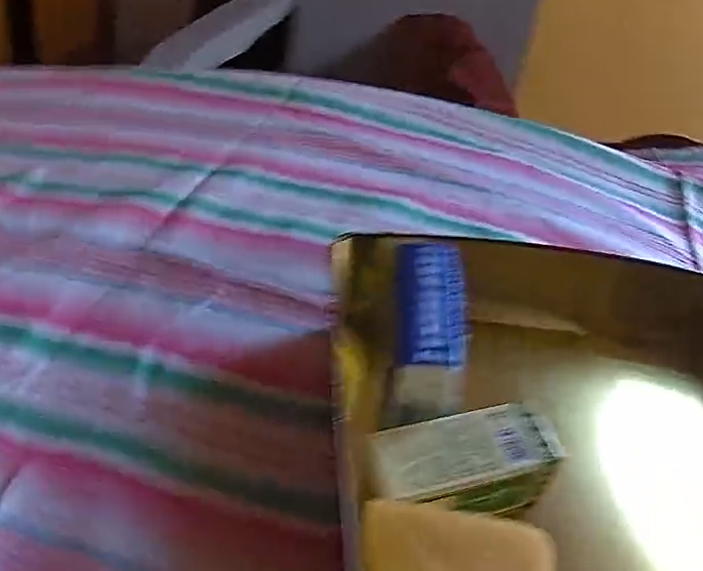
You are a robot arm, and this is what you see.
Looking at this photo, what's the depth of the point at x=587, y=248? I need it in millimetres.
411 millimetres

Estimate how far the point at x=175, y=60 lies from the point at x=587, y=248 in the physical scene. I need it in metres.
0.474 metres

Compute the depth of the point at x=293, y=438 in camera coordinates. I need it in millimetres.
261 millimetres

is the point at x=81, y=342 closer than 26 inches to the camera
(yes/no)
yes

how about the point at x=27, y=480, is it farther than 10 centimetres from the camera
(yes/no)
yes

